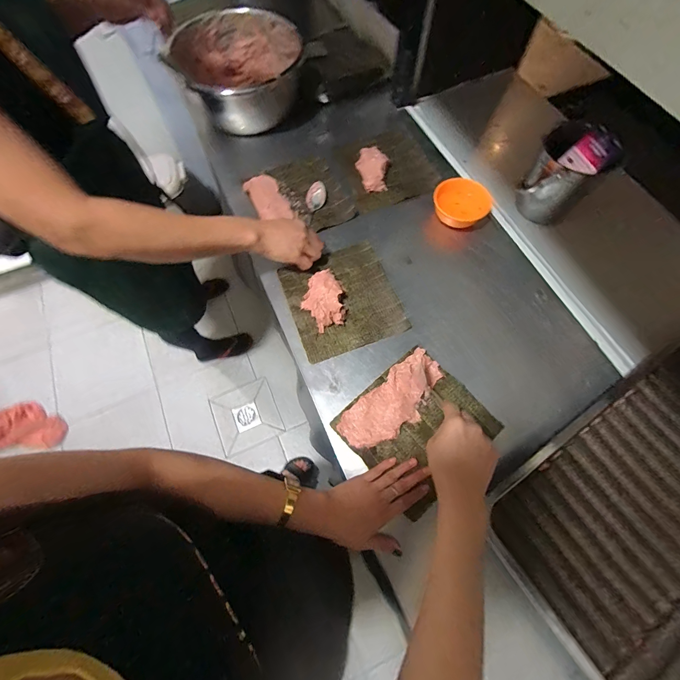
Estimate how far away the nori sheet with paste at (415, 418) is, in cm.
50.1
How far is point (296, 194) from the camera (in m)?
0.67
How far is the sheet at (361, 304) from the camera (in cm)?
57.7
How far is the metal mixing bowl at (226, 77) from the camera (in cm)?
74.1
